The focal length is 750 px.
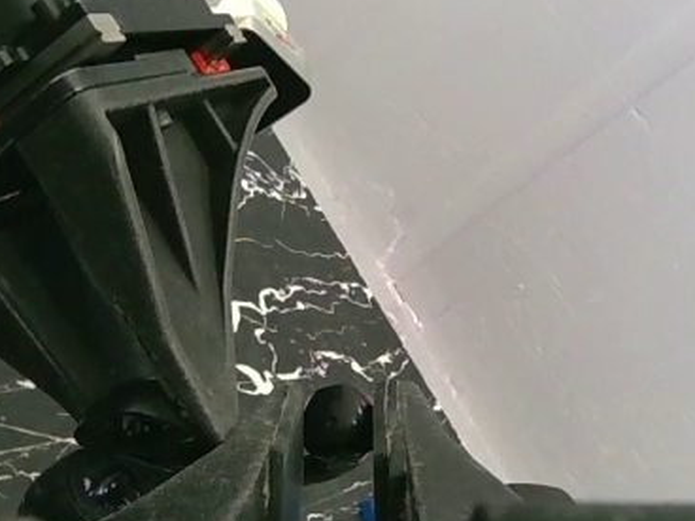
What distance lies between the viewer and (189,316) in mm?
179

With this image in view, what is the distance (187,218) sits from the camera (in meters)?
0.19

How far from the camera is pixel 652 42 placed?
20.51 inches

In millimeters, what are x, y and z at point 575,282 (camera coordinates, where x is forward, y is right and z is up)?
(543, 169, -16)

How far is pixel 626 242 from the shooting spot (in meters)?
0.52

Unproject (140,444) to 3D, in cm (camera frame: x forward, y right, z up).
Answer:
(17.4, -4.8, -4.3)

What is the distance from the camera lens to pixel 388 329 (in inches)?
22.55

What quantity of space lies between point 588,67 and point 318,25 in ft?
0.80

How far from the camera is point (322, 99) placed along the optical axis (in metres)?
0.66

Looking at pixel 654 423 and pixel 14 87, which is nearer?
pixel 14 87

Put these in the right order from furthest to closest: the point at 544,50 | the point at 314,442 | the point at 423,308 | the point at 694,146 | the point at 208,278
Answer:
1. the point at 423,308
2. the point at 544,50
3. the point at 694,146
4. the point at 208,278
5. the point at 314,442

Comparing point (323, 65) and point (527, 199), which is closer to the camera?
point (527, 199)

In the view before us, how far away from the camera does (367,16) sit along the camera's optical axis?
64.1cm

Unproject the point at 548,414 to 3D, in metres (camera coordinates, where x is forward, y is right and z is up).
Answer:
(0.548, 0.152, -0.116)

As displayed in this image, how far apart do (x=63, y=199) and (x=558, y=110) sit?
0.46 m

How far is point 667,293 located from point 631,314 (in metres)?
0.03

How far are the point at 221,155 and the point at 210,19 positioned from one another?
41 millimetres

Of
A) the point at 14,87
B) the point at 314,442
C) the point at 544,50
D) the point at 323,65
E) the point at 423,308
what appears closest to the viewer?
the point at 314,442

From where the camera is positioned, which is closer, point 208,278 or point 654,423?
point 208,278

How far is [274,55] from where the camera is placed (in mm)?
264

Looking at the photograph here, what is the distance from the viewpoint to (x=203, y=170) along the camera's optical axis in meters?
0.21

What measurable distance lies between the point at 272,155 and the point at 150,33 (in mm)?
435

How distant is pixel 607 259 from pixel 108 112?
44.1 centimetres
